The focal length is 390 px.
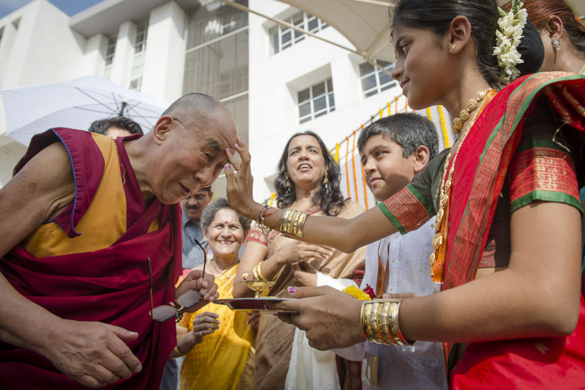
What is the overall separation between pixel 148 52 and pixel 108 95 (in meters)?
11.9

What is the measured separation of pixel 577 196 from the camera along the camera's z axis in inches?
40.8

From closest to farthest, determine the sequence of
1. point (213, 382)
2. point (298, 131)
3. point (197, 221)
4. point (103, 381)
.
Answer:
point (103, 381) < point (213, 382) < point (197, 221) < point (298, 131)

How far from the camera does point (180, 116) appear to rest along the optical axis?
2.34 m

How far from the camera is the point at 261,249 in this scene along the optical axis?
10.4 feet

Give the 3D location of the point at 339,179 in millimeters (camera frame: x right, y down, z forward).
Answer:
(442, -141, 3598)

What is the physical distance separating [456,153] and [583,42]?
153cm

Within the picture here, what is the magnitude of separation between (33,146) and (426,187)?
6.45ft

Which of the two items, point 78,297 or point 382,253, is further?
point 382,253

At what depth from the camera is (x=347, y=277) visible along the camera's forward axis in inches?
112

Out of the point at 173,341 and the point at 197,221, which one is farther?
the point at 197,221

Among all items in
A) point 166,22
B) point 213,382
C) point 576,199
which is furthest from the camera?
point 166,22

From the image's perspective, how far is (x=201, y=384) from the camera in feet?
9.71

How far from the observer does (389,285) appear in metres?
2.27

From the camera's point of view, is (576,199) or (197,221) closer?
(576,199)

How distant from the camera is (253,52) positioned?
1260cm

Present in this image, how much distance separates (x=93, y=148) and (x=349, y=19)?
5.74m

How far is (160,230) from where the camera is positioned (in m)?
2.32

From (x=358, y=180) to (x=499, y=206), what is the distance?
485 centimetres

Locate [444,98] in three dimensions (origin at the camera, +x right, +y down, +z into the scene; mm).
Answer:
(654, -417, 1667)

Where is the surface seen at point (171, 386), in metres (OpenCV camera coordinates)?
(-1.17, 1.85, 3.73)

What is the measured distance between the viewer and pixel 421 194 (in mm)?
1841

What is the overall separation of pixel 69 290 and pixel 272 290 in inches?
58.7
